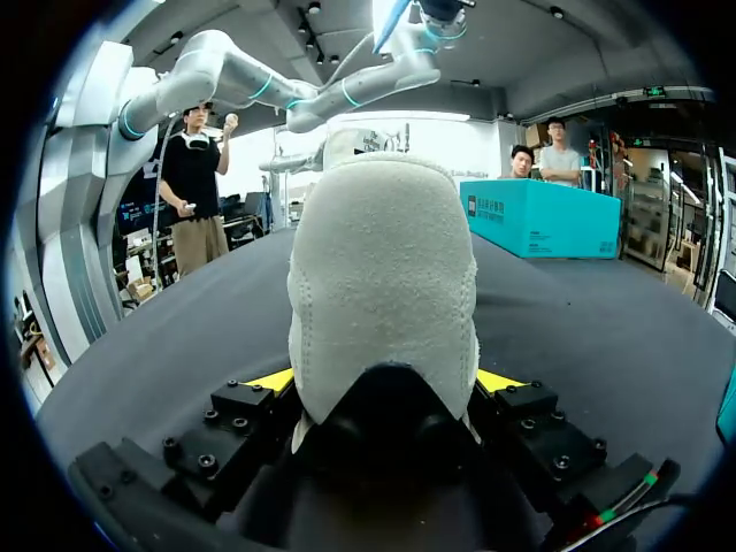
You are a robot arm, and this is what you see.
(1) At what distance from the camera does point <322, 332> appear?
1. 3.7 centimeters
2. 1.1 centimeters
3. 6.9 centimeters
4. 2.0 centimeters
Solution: 3
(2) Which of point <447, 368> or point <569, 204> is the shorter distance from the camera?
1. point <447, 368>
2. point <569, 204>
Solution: 1
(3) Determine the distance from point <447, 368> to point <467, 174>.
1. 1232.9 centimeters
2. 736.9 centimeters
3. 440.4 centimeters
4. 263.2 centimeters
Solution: 3
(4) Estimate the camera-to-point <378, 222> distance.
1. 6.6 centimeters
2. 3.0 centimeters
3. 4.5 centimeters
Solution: 1
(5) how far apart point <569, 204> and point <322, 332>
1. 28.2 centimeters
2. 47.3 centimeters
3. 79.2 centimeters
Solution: 2
